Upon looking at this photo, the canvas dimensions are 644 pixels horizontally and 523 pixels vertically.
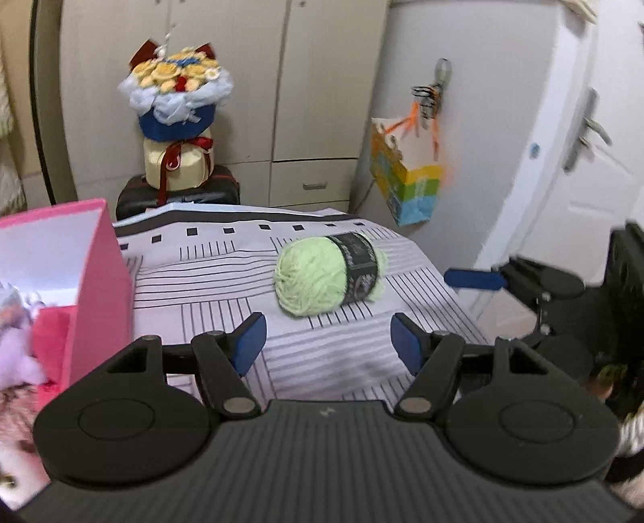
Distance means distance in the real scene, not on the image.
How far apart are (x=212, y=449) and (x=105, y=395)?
3.3 cm

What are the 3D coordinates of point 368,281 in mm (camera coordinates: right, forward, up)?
(44, 300, -33)

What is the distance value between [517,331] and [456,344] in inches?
48.73

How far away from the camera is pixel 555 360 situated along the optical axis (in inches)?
5.06

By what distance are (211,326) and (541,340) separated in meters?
0.283

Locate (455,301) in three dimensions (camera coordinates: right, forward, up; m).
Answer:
(0.176, 0.374, -0.072)

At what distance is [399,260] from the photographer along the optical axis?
42.7cm

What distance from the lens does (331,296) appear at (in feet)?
0.912

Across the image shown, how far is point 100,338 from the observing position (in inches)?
6.42

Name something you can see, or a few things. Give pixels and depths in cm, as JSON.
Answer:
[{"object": "striped cloth", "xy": [201, 281], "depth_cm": 32.5}]

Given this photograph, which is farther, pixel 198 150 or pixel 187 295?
pixel 198 150

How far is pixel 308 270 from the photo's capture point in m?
0.270

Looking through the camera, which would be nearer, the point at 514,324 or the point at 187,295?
the point at 187,295

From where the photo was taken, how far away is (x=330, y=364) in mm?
270

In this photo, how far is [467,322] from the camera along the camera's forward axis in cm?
34.4

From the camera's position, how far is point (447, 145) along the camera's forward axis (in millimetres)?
708

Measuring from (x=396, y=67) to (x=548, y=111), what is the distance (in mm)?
589

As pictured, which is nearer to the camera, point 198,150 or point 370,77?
point 198,150
